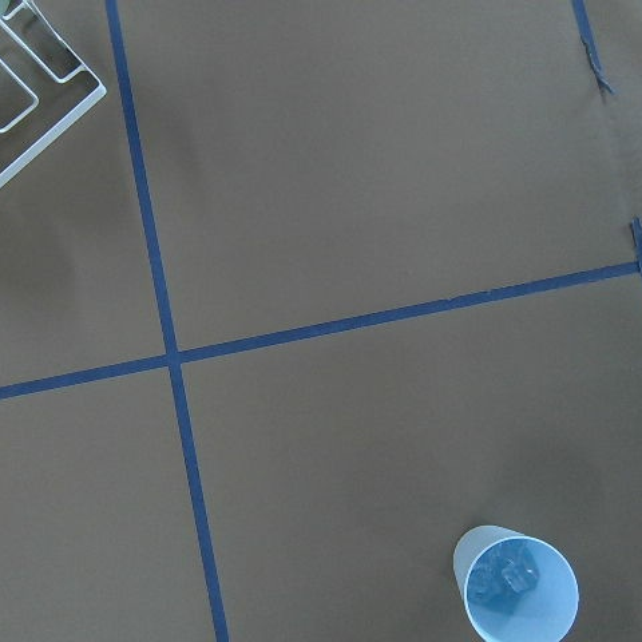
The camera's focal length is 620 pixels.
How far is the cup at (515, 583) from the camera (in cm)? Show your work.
True size ≈ 7.9 cm
Edge pixels: (458, 583), (577, 583)
Size in the image = 577 − 458 = 119 px
Distance from the camera = focal length × true size / size in the image = 620 × 7.9 / 119 = 41.2 cm
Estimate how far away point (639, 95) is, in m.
0.531
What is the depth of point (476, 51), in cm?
53.6
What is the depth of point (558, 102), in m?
0.531
